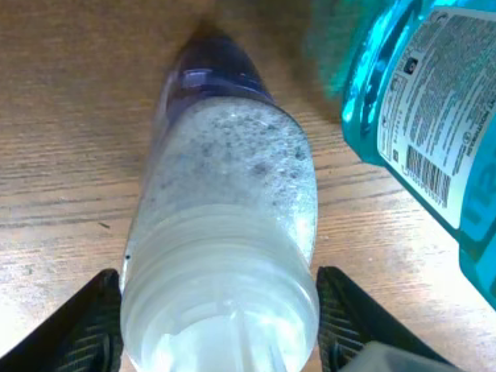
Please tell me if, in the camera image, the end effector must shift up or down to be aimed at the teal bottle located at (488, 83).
Up, toward the teal bottle.

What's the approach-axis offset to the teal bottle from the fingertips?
3.3 centimeters more.

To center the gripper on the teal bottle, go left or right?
Hmm, right.

